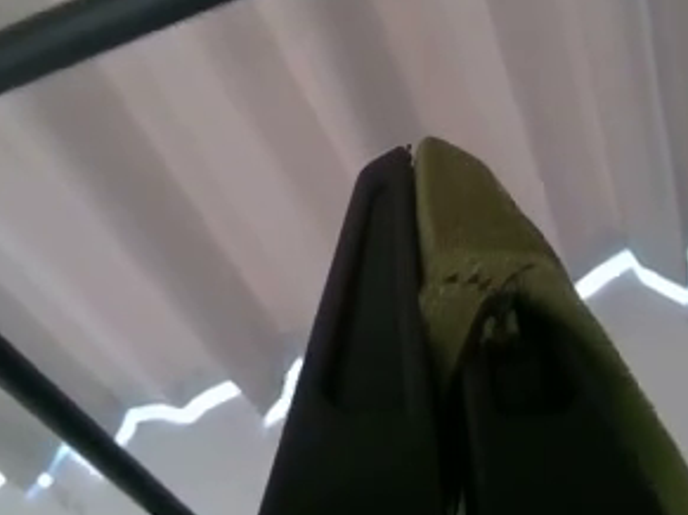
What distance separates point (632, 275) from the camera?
146.7 centimetres

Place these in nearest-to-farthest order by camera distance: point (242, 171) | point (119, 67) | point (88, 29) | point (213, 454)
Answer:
point (88, 29), point (119, 67), point (242, 171), point (213, 454)

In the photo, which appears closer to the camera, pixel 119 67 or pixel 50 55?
pixel 50 55

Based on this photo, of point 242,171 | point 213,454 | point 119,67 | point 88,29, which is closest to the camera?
point 88,29

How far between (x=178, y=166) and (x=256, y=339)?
1.414 ft

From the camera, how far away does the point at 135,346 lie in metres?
1.487

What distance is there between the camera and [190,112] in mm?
1129

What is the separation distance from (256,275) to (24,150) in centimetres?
46.6

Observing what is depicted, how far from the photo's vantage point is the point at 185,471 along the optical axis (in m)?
1.558

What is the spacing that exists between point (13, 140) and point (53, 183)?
0.092 meters

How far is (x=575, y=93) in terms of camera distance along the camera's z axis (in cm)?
119.4

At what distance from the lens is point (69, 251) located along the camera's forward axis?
1282 millimetres

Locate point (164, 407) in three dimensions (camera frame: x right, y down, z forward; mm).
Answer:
(-375, 314, 1644)

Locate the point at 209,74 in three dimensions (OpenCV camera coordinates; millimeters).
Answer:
(-191, -263, 1084)

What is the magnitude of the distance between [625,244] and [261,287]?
68.7 centimetres

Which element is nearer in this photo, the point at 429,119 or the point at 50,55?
the point at 50,55

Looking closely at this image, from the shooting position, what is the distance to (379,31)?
3.526 ft

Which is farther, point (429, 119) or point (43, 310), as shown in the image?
point (43, 310)

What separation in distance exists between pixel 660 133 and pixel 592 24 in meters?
0.239

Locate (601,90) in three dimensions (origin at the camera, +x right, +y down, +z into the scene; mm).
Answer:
(407, -262, 1182)

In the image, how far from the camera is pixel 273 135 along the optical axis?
1176 millimetres

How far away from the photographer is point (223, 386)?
161.0 cm

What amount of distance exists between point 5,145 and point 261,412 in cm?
73.6
